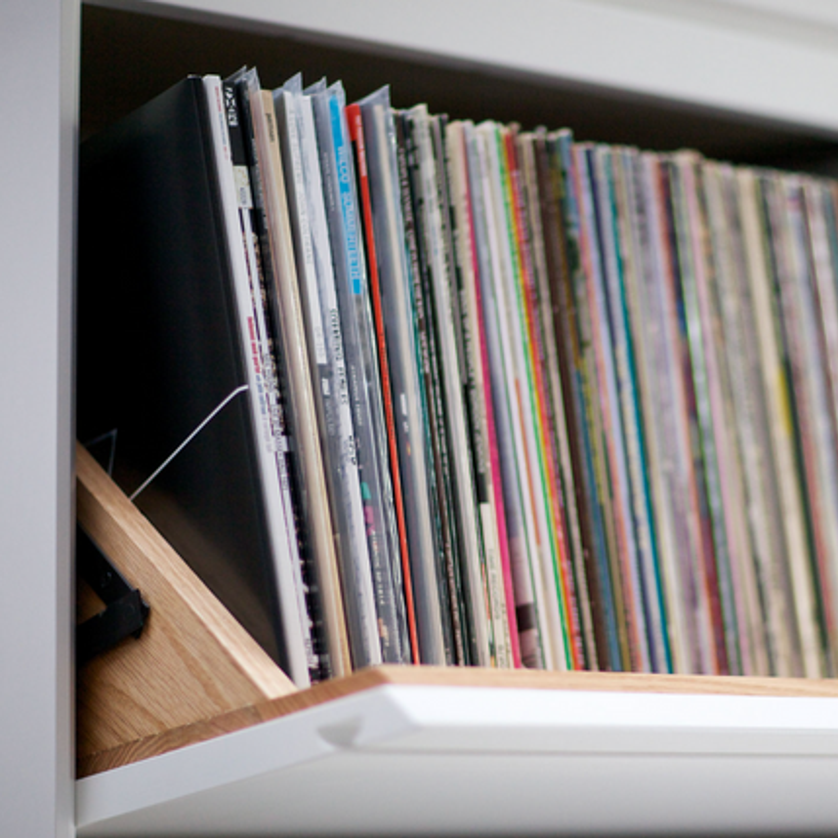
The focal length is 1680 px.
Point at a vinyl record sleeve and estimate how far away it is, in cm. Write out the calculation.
Position in the image: (172, 348)
Opposite edges: (125, 120), (284, 665)
Span in pixels = √((284 - 125)² + (665 - 120)²) = 568 px
Physical span ≈ 29.8 cm
Depth = focal length × physical span / span in pixels = 1680 × 29.8 / 568 = 88.1 cm
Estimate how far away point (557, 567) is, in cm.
95.4
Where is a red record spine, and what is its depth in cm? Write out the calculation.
Position in the image: (381, 362)
Opposite edges: (354, 104), (417, 663)
Span in pixels = √((417 - 354)² + (663 - 104)²) = 563 px
Physical span ≈ 30.9 cm
Depth = focal length × physical span / span in pixels = 1680 × 30.9 / 563 = 92.2 cm
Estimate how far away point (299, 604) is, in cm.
83.3
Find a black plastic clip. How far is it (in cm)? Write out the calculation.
Position in the image: (114, 600)
Opposite edges: (81, 526), (112, 647)
Span in pixels = √((112 - 81)² + (647 - 526)²) = 125 px
Physical span ≈ 6.4 cm
Depth = focal length × physical span / span in pixels = 1680 × 6.4 / 125 = 86.0 cm
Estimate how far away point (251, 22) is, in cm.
94.2
